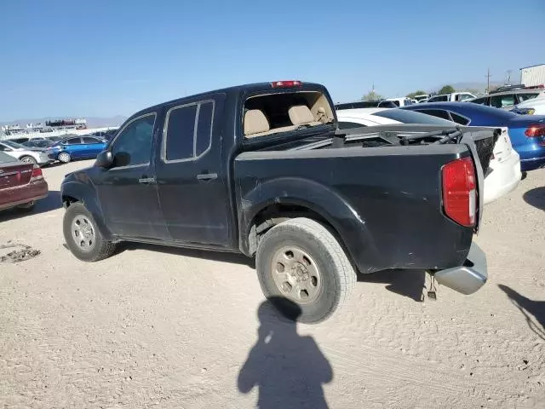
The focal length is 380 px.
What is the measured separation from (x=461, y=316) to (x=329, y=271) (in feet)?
3.98

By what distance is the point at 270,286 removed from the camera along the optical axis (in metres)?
3.31

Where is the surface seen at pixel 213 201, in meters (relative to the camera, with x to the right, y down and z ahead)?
(-0.55, -0.03, 3.57)

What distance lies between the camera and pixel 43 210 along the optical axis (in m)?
9.16

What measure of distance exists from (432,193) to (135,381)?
240 centimetres

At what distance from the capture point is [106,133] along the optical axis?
3316 centimetres

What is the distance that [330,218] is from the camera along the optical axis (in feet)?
9.49

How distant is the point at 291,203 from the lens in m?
3.09

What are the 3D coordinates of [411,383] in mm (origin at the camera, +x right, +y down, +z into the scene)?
(901, 1155, 2467)

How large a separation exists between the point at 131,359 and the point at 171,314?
2.21 feet

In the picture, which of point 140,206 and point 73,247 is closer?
point 140,206

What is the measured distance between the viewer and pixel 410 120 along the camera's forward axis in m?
5.96

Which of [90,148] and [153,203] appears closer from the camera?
[153,203]

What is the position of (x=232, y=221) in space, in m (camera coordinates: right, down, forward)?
(-0.37, 0.16, 3.51)

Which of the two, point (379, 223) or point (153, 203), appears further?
point (153, 203)

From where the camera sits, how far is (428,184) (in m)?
2.44

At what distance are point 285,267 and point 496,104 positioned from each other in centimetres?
1493

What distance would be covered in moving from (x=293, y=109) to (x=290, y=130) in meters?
0.42

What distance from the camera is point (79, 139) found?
21875 millimetres

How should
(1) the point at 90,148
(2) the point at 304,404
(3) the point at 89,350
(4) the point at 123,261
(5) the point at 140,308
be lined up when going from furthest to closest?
(1) the point at 90,148 > (4) the point at 123,261 > (5) the point at 140,308 > (3) the point at 89,350 > (2) the point at 304,404

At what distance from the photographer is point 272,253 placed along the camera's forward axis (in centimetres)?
324

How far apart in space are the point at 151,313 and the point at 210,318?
640 millimetres

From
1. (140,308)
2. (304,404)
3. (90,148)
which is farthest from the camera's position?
(90,148)
